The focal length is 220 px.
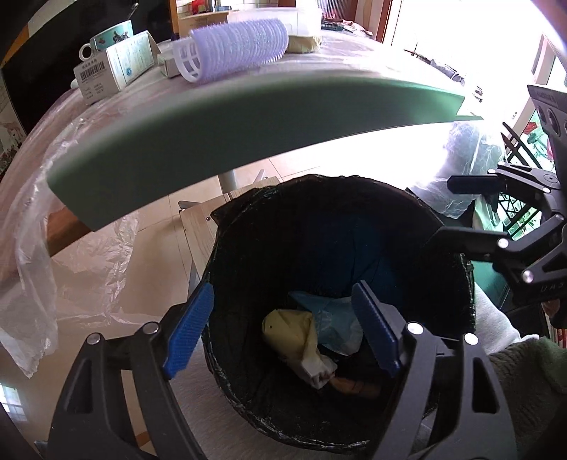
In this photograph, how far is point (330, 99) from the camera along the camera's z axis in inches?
3.18

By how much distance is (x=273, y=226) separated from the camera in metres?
0.20

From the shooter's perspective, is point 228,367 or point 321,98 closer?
point 321,98

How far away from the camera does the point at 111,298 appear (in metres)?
0.33

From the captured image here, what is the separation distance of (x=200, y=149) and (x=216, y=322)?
4.60 inches

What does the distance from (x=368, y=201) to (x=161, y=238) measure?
3.080ft

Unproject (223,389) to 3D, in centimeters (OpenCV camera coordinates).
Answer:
(-3.6, 10.0, 10.7)

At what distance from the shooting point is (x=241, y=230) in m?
0.17

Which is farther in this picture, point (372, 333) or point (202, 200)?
point (202, 200)

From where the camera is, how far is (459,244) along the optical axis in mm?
108

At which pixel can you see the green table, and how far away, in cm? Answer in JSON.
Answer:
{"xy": [213, 120], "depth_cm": 6.6}

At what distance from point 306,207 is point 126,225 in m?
0.44

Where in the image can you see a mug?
(110,35)

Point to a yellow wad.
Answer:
[291, 329]

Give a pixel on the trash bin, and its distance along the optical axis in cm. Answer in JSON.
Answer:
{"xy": [319, 219], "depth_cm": 22.1}

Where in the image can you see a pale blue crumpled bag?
(337, 322)

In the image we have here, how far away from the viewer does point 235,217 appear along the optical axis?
0.17m

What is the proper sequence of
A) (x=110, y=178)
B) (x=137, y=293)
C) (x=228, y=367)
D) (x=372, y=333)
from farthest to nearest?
(x=137, y=293)
(x=228, y=367)
(x=372, y=333)
(x=110, y=178)

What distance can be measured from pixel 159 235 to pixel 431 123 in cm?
103.8

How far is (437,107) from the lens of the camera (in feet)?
0.39

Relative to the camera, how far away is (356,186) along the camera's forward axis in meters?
0.20

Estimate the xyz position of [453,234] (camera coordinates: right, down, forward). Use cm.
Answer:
(11.5, 0.3, 11.2)
